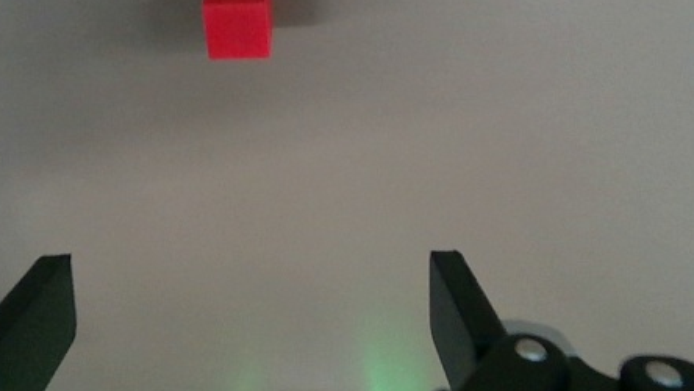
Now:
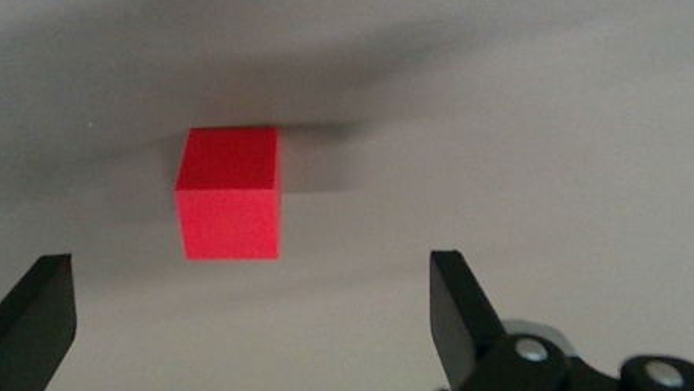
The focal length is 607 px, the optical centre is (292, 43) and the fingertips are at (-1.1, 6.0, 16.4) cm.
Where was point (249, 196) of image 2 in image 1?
[249, 8]
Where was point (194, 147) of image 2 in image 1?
out of view
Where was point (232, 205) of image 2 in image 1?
[238, 16]
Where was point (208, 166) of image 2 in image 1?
out of view
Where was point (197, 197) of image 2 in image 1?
[216, 10]
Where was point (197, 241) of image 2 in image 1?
[216, 44]
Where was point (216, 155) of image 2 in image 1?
out of view
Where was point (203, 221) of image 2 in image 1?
[220, 29]
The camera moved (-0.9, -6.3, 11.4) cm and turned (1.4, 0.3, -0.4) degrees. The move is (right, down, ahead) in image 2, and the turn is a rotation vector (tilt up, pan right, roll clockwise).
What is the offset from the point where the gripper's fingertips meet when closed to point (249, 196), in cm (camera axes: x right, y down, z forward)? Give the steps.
Match in image 1: (249, 8)
Lens distortion: small
Corrected for the turn = (249, 8) rotated by (-1.4, -0.3, 0.4) degrees = (246, 23)
Parallax in y = 23 - 196 = -173 px
Pixels from centre = 23 - 43 = -20 px
Depth = (focal length * move down - pixels from centre * move ahead) / parallax = (607 * (-6.3) - (-20) * 11.4) / (-173) = (-3824.1 - (-228)) / (-173) = -3596.1 / (-173) = 20.8 cm
Right of the camera = (x - centre x) * depth / focal length = (249 - 292) * 20.8 / 607 = -1.5 cm
Down from the camera = (y - centre y) * depth / focal length = (196 - 43) * 20.8 / 607 = 5.2 cm
From the fingertips = (right, down, depth) - fingertips = (-1.5, 5.2, 20.8) - (-1.1, 6.0, 16.4) = (-0.4, -0.8, 4.4) cm
If I closed now, would that point be between the fingertips? no
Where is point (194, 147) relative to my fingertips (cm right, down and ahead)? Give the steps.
Match in image 1: out of view, so can't triangulate
Estimated depth: about 22.8 cm
Right of the camera = (x - centre x) * depth / focal length = (194 - 292) * 22.8 / 607 = -3.7 cm
Down from the camera = (y - centre y) * depth / focal length = (147 - 43) * 22.8 / 607 = 3.9 cm
From the fingertips = (right, down, depth) - fingertips = (-3.7, 3.9, 22.8) - (-1.1, 6.0, 16.4) = (-2.6, -2.1, 6.4) cm
If I closed now, would that point be between the fingertips? no
